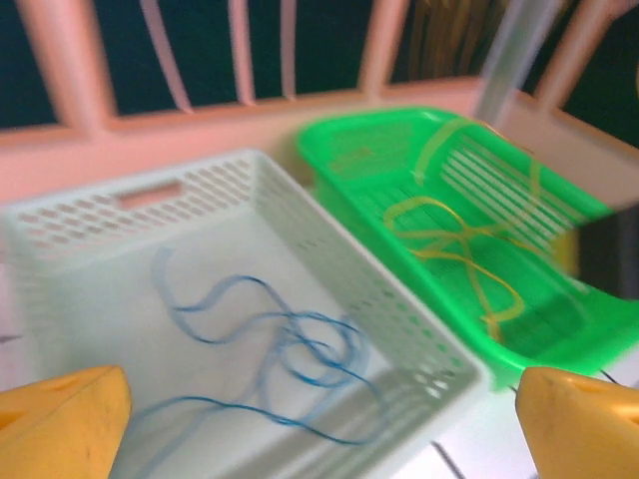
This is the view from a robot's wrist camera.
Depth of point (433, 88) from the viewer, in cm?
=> 60.1 centimeters
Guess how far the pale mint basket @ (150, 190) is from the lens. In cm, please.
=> 40.0 centimeters
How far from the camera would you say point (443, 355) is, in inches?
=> 11.7 inches
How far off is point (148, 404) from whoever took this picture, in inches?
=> 12.0 inches
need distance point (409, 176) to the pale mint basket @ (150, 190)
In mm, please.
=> 358 millimeters
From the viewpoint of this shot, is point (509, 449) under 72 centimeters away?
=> yep
